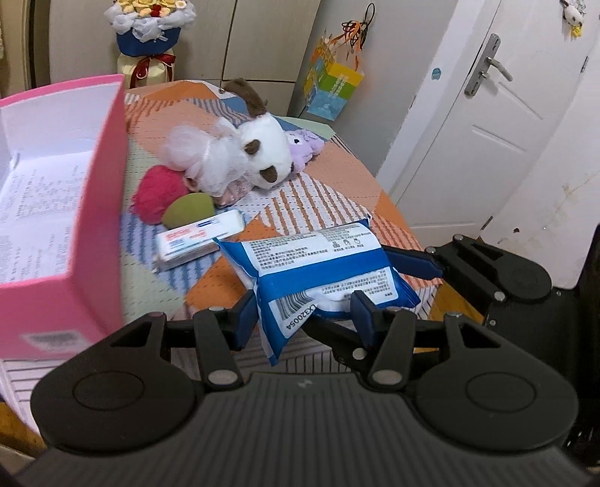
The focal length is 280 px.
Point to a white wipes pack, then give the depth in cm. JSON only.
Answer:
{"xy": [199, 240], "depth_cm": 21.5}

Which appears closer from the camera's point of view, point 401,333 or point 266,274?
point 401,333

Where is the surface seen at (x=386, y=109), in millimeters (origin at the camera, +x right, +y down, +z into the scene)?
(239, -344, 720)

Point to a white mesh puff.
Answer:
(203,154)

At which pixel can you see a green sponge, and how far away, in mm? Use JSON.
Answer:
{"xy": [189, 210], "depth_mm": 241}

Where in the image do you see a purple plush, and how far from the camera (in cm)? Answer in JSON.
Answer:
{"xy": [304, 148], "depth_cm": 36.5}

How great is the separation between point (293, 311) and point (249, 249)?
45 millimetres

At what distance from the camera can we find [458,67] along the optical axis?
0.567 m

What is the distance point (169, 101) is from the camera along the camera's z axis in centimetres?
40.9

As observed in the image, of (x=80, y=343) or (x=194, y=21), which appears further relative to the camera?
(x=194, y=21)

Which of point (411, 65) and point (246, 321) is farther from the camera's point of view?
point (411, 65)

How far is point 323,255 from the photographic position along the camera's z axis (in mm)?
171

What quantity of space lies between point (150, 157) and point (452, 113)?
30.46 inches

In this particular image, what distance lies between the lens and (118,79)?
0.796 feet

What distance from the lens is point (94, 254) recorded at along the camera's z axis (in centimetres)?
13.5

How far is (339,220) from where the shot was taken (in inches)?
13.28

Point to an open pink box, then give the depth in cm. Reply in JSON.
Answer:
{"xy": [101, 187], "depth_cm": 16.6}

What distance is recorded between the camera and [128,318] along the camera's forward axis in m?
0.185

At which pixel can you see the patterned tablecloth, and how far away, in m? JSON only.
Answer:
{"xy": [338, 187], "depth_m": 0.389}

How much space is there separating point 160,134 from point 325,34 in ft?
2.977

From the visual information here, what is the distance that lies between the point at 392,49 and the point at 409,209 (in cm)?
57.3

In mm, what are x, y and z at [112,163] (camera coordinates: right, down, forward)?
(-174, -61, 208)

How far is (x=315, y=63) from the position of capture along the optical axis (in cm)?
83.6
